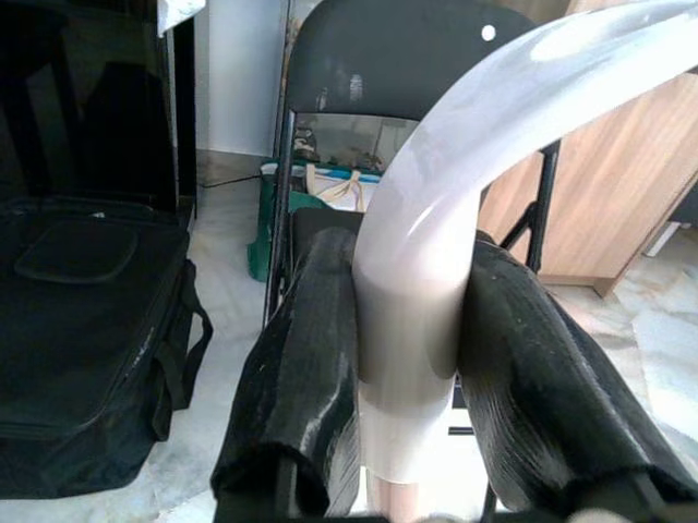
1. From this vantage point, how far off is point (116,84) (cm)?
Roughly 83.1 centimetres from the viewpoint.
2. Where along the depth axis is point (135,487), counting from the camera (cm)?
72.0 centimetres from the camera.
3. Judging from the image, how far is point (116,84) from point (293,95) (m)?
Around 0.454 metres.
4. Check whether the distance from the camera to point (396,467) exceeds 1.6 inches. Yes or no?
yes
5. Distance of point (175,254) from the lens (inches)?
It's roughly 32.8 inches from the lens.
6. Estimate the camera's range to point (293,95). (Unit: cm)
It's 59.1 centimetres away.
